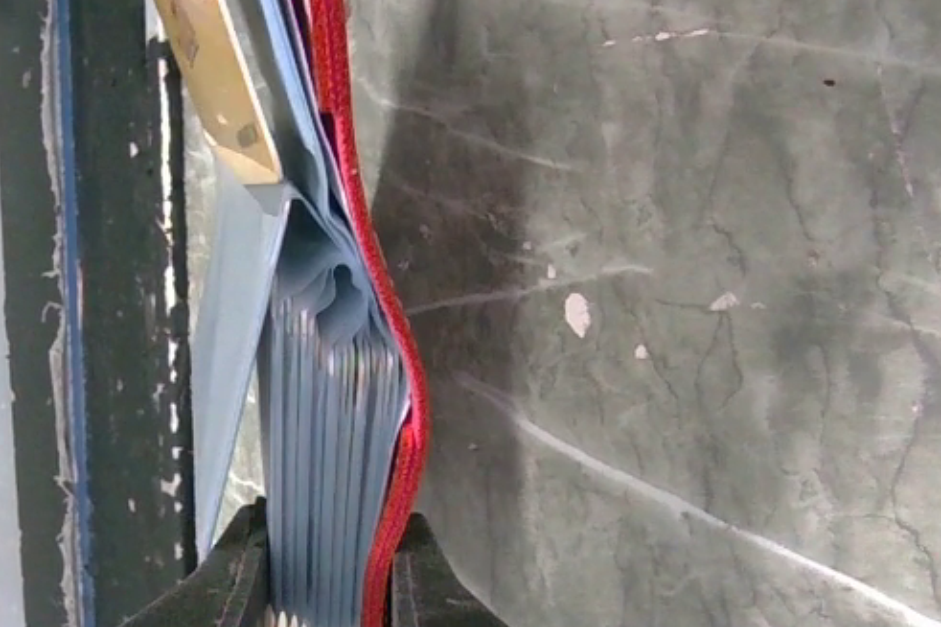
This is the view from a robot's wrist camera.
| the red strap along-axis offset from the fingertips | 1 inch. |
